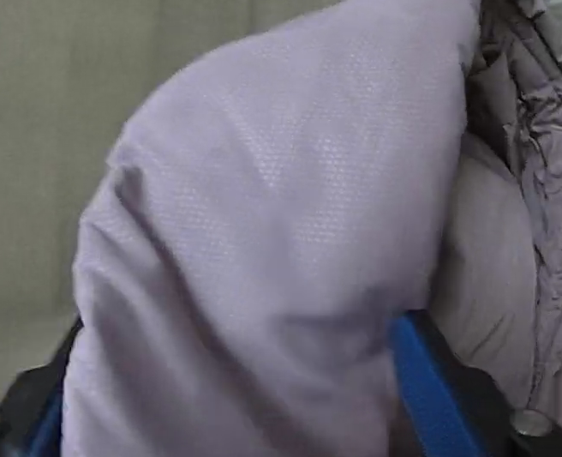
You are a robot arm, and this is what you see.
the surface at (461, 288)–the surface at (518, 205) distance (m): 0.050
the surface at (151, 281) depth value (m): 0.098
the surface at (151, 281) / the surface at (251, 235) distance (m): 0.023
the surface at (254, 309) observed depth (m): 0.103
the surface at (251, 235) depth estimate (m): 0.108
